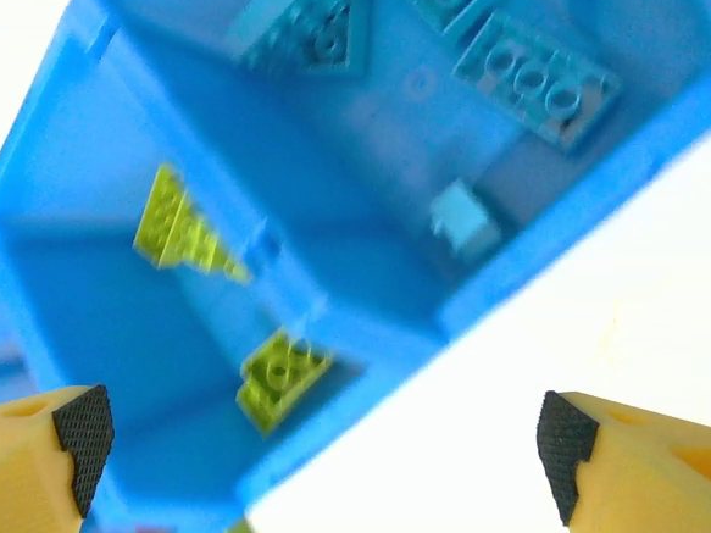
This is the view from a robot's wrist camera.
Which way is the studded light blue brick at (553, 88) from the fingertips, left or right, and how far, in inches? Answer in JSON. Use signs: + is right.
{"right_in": 3.9}

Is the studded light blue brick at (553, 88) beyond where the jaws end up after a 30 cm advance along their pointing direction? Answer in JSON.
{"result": false}

